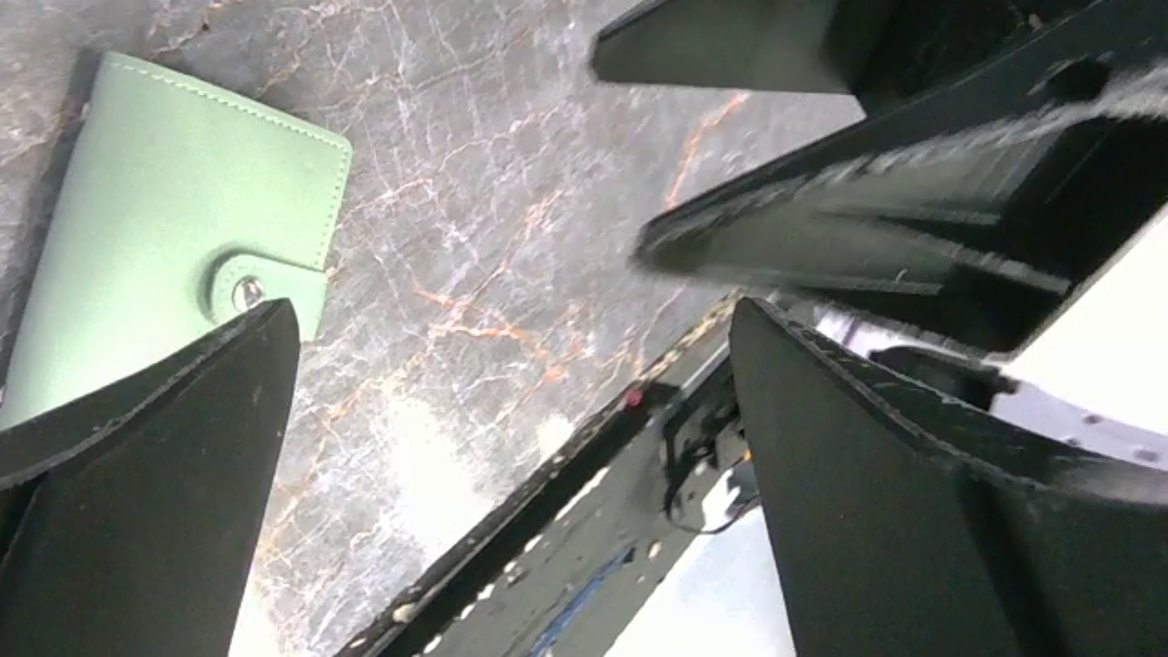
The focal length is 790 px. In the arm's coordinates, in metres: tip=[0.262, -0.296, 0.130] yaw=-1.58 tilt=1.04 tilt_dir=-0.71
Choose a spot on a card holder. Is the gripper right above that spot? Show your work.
Card holder: at (196, 210)
Where the gripper would land: (232, 246)
Error right in the picture: about -0.010 m
Error up in the picture: about 0.011 m
Picture right, in the arm's axes = (cos(yaw), sin(yaw)) = (cos(-1.58), sin(-1.58)) = (-0.009, -1.000)
Picture up, in the arm's axes = (-sin(yaw), cos(yaw)) = (1.000, -0.009)
Move = error right * picture right + error up * picture up = -0.010 * (-0.009, -1.000) + 0.011 * (1.000, -0.009) = (0.011, 0.010) m
Goal = tip + move = (0.262, -0.296) + (0.011, 0.010) = (0.273, -0.286) m
Distance to move = sqrt(0.011^2 + 0.010^2) = 0.015 m
Lined up (within 0.02 m)? 0.015 < 0.02, so yes
